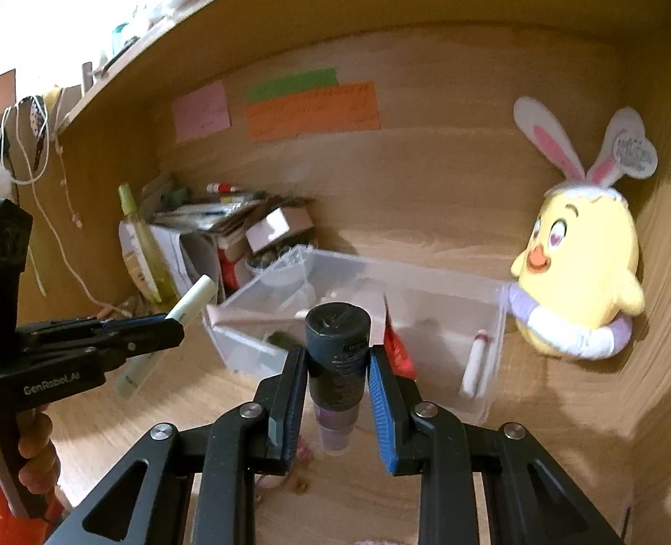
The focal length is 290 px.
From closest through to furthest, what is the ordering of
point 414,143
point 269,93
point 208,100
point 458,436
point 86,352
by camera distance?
point 458,436
point 86,352
point 414,143
point 269,93
point 208,100

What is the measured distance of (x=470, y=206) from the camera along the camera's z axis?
0.343 metres

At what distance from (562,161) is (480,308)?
191mm

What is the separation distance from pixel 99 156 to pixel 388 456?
0.614 meters

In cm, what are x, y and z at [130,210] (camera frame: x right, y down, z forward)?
(-30.4, -9.5, 35.2)

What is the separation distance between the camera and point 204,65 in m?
0.293

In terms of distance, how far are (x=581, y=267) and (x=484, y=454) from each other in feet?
0.706

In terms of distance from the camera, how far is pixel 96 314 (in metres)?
0.416

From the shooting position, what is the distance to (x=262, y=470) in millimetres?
65

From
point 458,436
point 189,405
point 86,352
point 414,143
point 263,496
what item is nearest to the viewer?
point 458,436

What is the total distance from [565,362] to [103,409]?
0.554 metres

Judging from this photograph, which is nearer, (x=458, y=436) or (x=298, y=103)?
(x=458, y=436)

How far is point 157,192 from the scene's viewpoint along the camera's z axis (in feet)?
1.532

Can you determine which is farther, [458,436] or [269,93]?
[269,93]

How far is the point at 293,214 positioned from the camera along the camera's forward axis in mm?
409

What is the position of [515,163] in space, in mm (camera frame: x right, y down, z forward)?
(216, -134, 288)

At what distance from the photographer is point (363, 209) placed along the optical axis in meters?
0.409

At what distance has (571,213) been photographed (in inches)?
7.76

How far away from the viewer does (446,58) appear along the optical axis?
0.258 metres

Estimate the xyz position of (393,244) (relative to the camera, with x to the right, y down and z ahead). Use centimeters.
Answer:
(8.4, -4.1, 41.8)

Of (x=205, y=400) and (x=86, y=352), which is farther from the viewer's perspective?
(x=205, y=400)

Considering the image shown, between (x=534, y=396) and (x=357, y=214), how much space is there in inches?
12.80

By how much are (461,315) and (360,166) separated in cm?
23.0
